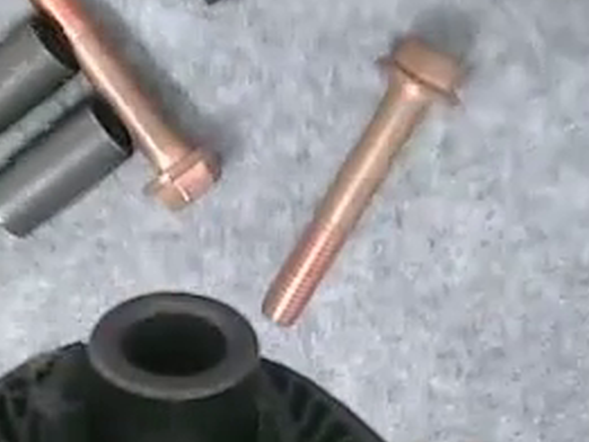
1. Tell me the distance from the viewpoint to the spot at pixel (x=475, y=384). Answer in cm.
Approx. 25.8 centimetres
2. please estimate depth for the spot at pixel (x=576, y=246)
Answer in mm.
Approx. 249 millimetres
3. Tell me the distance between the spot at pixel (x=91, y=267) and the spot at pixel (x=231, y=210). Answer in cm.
Approx. 3.8 centimetres
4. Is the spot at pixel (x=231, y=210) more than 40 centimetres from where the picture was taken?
Nope
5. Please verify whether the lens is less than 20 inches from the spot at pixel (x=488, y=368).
Yep
